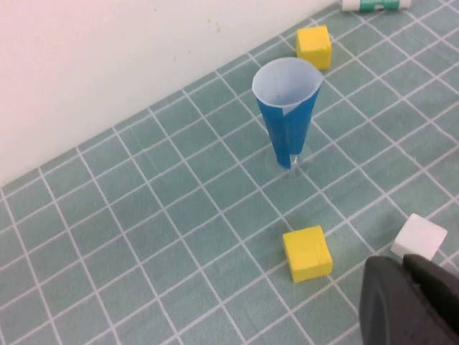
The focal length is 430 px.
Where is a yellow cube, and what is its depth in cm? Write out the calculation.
Location: (306, 254)
Opposite edges: (302, 229), (314, 277)
Span in the image = sqrt((314 - 302)^2 + (277 - 229)^2) = 49 px
Actual span ≈ 4.7 cm
Distance from the camera = focal length * actual span / span in the image = 430 * 4.7 / 49 = 41.2 cm
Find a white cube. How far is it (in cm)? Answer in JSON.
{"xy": [419, 238], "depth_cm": 39.6}
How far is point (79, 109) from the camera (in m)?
0.519
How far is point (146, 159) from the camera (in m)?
0.526
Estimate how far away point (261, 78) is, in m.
0.387
